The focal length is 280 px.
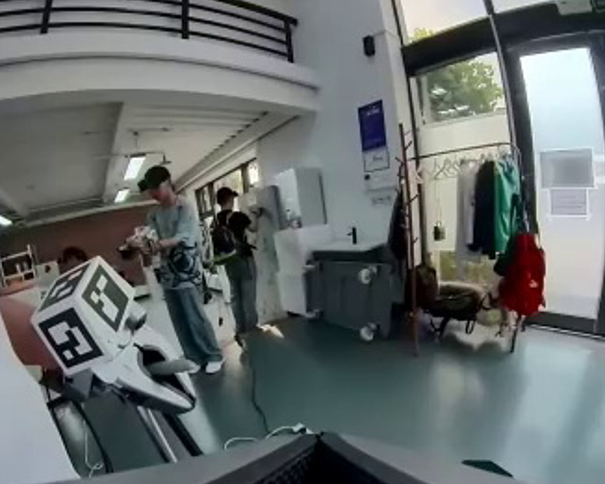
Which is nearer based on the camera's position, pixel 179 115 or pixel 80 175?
pixel 179 115

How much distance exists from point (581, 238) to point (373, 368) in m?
1.917

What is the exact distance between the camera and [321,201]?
10.706 ft

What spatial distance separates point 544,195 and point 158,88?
3201mm

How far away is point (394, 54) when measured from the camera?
2.417 m

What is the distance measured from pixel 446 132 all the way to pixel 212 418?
296.2cm

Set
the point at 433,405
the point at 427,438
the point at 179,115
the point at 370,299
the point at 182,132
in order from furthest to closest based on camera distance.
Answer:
the point at 182,132, the point at 179,115, the point at 370,299, the point at 433,405, the point at 427,438

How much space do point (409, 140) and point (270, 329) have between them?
238.8 centimetres

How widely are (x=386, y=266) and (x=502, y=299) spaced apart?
0.931 m

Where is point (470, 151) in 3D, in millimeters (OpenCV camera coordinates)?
(1384, -814, 2141)

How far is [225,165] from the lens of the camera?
16.535ft

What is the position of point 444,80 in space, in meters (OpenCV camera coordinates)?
(1.272, -1.556, 2.339)

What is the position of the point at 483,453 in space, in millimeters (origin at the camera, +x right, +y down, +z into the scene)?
(794, 895, 854)

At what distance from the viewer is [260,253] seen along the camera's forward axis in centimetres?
358.6

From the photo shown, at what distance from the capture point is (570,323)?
5.403ft

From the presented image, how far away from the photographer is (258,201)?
348.8 cm

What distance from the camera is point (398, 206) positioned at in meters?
2.441

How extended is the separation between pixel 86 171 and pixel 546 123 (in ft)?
18.739

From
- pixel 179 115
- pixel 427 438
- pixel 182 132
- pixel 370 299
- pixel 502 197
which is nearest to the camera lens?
pixel 427 438

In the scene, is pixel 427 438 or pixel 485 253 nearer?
pixel 427 438

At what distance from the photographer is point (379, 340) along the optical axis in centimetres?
221.7

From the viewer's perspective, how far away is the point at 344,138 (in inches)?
114.46

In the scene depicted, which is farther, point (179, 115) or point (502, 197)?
point (179, 115)
